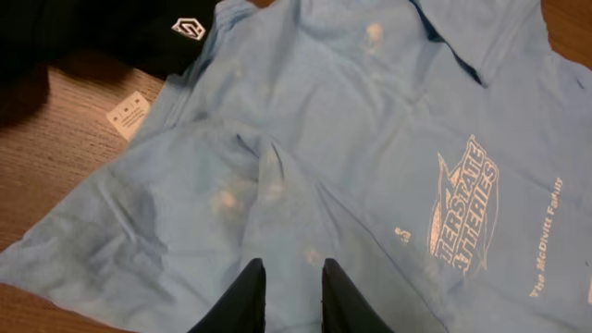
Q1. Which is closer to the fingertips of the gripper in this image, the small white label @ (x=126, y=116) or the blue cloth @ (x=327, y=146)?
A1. blue cloth

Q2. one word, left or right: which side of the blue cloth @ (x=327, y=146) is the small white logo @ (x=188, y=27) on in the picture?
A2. left

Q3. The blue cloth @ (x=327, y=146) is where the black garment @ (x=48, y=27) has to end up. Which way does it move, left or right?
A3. right

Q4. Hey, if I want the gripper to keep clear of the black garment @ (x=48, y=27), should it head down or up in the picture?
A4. down

